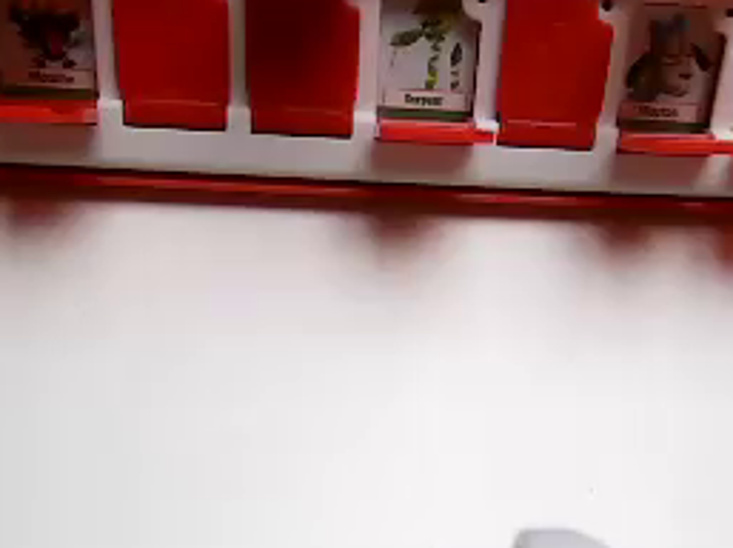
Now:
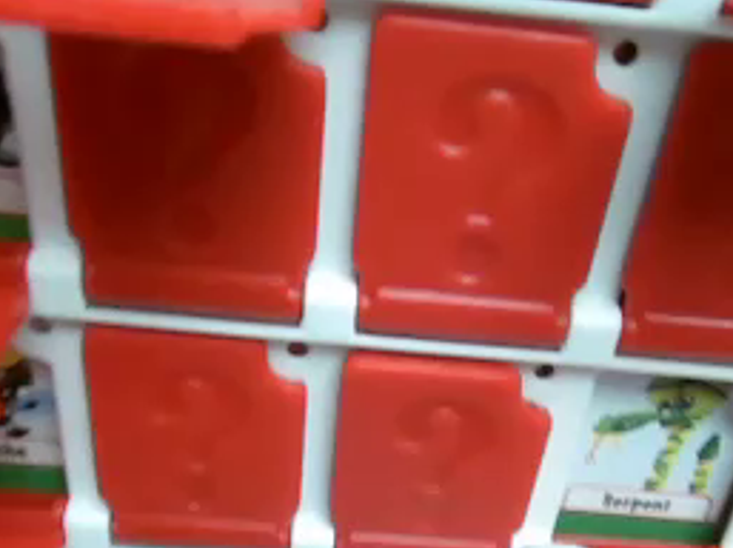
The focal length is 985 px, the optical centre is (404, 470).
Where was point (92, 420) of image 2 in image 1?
[113, 32]
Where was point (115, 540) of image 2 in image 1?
[126, 120]
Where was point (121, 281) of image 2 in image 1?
out of view
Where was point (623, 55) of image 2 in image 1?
out of view
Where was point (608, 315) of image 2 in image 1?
out of view
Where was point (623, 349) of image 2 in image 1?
out of view
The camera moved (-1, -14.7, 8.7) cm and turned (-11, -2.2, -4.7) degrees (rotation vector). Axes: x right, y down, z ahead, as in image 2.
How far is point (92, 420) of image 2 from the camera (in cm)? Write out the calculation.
Same point in image 1: (113, 32)
Lens distortion: small
With the camera's turn undone = (113, 32) rotated by (11, 2.2, 4.7) degrees = (171, -237)
Disparity in y = -237 - 420 = -657 px
Pixels from centre = -237 - 470 = -707 px
Depth = (focal length × move down - pixels from centre × move ahead) / disparity = (985 × (-14.7) - (-707) × 8.7) / (-657) = (-14479.5 - (-6150.9)) / (-657) = -8328.6 / (-657) = 12.7 cm
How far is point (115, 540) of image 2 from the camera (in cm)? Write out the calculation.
Same point in image 1: (126, 120)
Lens distortion: small
With the camera's turn undone = (126, 120) rotated by (11, 2.2, 4.7) degrees = (182, -129)
Disparity in y = -129 - 540 = -669 px
Pixels from centre = -129 - 470 = -599 px
Depth = (focal length × move down - pixels from centre × move ahead) / disparity = (985 × (-14.7) - (-599) × 8.7) / (-669) = (-14479.5 - (-5211.3)) / (-669) = -9268.2 / (-669) = 13.9 cm
